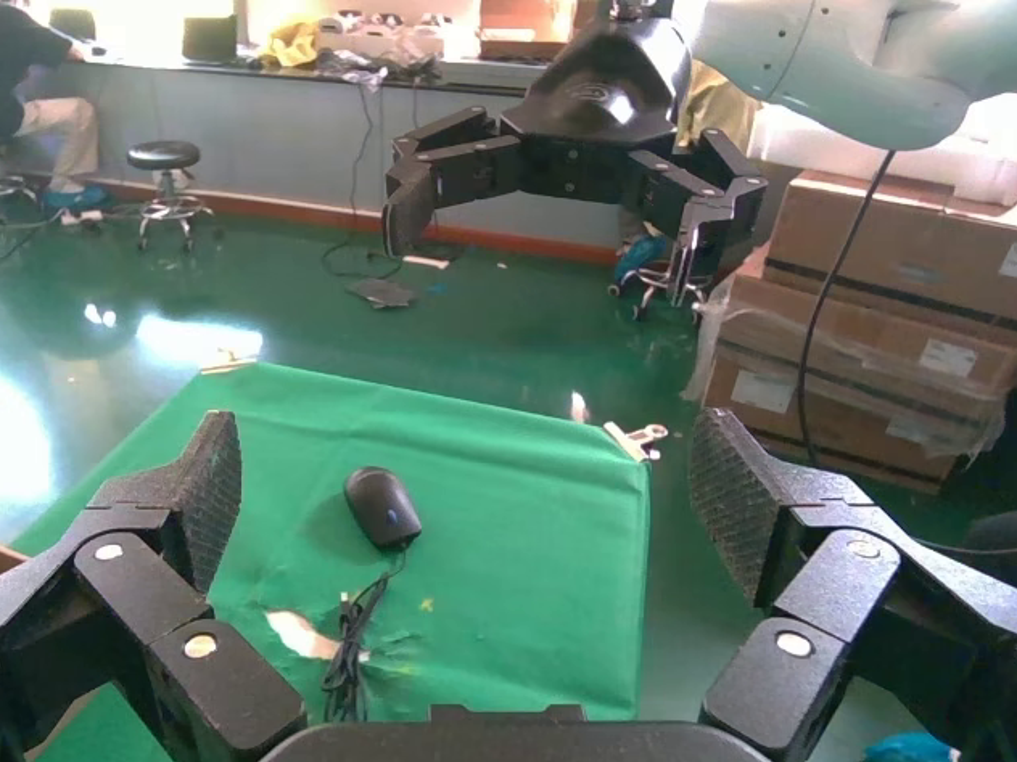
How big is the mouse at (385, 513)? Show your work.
Physical size: about 9.5 cm
Opposite edges: (362, 467), (402, 548)
Size in the image = sqrt((402 - 362)^2 + (548 - 467)^2) = 90 px
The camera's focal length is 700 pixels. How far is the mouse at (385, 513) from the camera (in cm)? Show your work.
Depth = focal length * physical size / size in the image = 700 * 9.5 / 90 = 73.9 cm
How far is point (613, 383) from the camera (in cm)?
255.7
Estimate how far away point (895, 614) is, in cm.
9.8
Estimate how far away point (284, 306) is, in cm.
293.7
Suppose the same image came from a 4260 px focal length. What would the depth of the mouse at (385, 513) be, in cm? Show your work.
Depth = focal length * physical size / size in the image = 4260 * 9.5 / 90 = 449.7 cm
